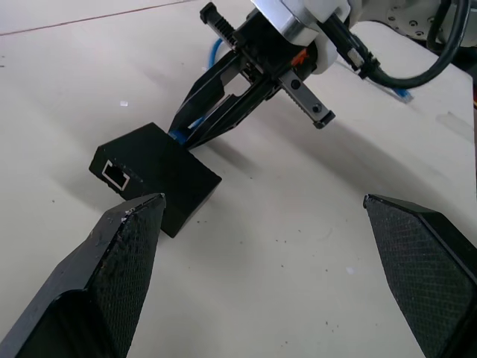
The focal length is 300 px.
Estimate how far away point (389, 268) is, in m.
0.087
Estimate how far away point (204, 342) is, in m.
0.123
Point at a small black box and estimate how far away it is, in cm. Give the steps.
Pixel: (141, 163)
Opposite edges: (113, 140), (198, 209)
Size in pixels = sqrt((198 - 113)**2 + (209 - 140)**2) = 109 px
Real size ~ 5.9 cm
Distance from the camera = focal length * real size / size in pixels = 300 * 5.9 / 109 = 16.2 cm
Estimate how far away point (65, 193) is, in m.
0.151
